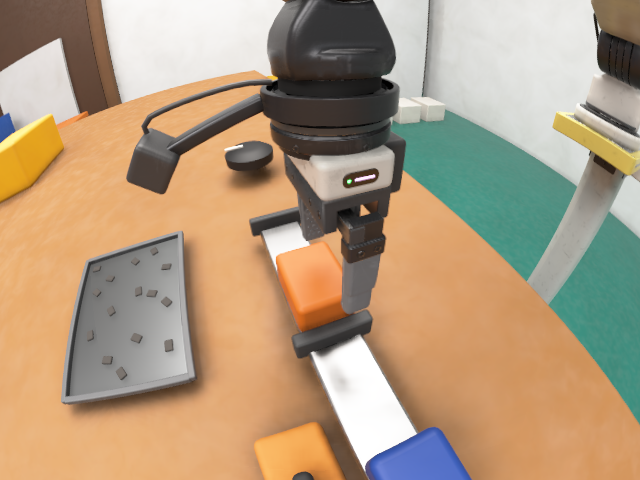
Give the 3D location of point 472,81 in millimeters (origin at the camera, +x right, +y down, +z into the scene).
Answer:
(1952, -2029, 3025)

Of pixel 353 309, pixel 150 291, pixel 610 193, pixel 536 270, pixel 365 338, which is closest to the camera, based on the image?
pixel 353 309

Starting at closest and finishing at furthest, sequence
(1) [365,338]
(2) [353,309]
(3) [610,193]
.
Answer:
1. (2) [353,309]
2. (1) [365,338]
3. (3) [610,193]

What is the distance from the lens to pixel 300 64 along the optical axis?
0.102 meters

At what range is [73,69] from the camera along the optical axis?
5.994 ft

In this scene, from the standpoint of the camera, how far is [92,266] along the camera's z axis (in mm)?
347

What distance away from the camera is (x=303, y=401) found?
238 mm

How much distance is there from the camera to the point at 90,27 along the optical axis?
65.76 inches

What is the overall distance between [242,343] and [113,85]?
3221mm

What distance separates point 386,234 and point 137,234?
39.8 cm

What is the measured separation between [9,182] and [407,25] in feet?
13.736

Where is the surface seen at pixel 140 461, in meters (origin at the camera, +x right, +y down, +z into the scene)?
(-0.165, 0.204, 0.179)

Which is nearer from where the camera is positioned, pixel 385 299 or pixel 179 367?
pixel 179 367

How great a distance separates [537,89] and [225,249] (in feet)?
11.283

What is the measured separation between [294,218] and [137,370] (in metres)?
0.266

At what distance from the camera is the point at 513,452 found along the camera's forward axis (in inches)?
6.93

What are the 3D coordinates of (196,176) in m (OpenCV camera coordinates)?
(-0.254, -0.131, 0.558)

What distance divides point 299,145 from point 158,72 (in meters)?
3.322

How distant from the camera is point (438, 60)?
3.411 m

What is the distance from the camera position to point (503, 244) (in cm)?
156.7

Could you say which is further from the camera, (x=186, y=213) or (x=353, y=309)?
(x=186, y=213)

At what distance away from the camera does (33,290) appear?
325 mm
